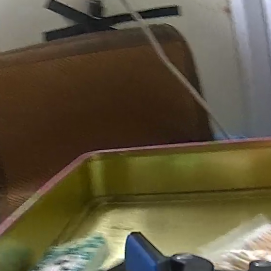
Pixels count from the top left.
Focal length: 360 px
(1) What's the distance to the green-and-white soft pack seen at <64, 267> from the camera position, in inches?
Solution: 9.5 inches.
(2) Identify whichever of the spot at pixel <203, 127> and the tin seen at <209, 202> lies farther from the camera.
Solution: The spot at pixel <203, 127>.
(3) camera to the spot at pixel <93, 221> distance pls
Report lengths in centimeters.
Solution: 38.9 centimeters.
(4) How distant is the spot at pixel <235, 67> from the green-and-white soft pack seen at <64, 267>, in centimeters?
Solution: 51.0 centimeters.
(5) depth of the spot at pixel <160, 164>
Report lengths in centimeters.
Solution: 41.4 centimeters.
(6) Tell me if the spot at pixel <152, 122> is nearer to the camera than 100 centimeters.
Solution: Yes.
